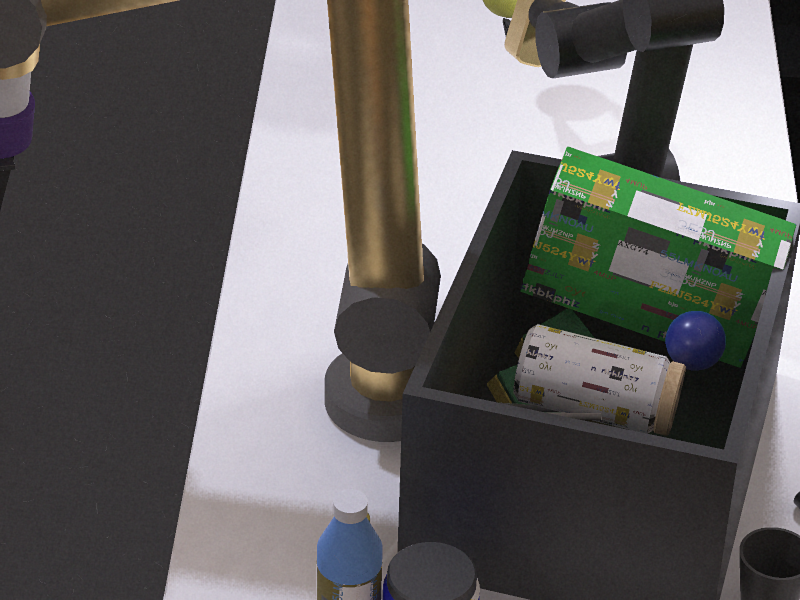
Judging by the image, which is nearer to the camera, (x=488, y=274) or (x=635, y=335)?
(x=488, y=274)

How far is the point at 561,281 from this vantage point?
2.30 m

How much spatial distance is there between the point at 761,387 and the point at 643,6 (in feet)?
1.28

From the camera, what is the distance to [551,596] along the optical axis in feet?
6.99

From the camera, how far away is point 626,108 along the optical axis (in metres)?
2.34

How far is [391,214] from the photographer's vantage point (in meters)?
2.16

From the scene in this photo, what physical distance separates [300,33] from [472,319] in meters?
0.81

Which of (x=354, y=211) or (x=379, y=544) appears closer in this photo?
(x=379, y=544)

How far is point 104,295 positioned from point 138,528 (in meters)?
0.53

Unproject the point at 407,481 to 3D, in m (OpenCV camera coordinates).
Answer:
(0.007, 0.166, 2.093)

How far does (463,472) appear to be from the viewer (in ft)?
6.78

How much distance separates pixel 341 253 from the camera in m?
2.55

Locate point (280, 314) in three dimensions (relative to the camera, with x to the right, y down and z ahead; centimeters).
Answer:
(-12.9, 1.6, 246.5)

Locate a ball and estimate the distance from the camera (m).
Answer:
[695,340], 2.141 m

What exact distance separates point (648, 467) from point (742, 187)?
2.460 feet

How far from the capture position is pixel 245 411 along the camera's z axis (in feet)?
7.67

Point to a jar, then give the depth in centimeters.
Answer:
[598,380], 212.4 centimeters

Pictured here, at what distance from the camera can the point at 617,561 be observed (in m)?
2.08

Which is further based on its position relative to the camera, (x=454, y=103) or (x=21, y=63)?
(x=454, y=103)
